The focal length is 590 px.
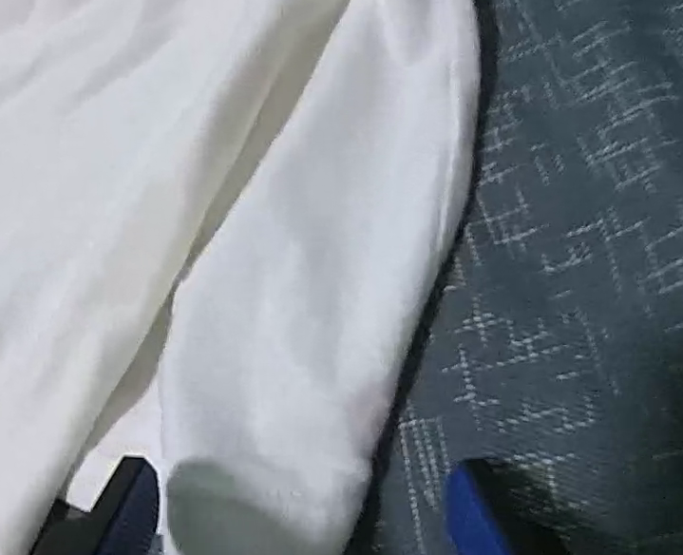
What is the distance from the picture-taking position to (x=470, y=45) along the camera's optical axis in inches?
5.74

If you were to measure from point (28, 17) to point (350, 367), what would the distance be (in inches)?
10.68

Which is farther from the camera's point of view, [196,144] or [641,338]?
[196,144]

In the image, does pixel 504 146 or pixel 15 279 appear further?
pixel 15 279

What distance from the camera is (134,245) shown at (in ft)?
0.520

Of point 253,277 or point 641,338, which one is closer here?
point 641,338

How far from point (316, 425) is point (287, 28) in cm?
10.9

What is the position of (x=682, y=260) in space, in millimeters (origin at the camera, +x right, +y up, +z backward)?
(77, 5, -115)

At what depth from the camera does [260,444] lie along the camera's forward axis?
0.127m

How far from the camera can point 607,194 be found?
12.8 centimetres

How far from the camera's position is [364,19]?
0.157 meters

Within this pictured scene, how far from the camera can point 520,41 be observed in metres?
0.152

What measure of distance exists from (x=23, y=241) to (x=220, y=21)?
0.120 meters

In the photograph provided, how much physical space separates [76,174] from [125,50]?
0.187 feet

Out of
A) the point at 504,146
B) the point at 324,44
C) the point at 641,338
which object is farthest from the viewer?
the point at 324,44

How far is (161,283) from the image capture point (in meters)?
0.158

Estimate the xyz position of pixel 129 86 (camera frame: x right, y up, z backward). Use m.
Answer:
(-0.085, 0.079, -0.217)

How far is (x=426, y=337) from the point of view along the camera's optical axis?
135 mm

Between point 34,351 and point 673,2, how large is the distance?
231 millimetres

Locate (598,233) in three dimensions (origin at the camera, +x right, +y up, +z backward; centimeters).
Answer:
(6.0, 1.1, -12.6)

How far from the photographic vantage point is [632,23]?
13.8 centimetres

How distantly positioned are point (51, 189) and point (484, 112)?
17.3 centimetres

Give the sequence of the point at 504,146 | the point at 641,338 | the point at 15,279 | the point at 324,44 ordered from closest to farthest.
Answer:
the point at 641,338 < the point at 504,146 < the point at 324,44 < the point at 15,279
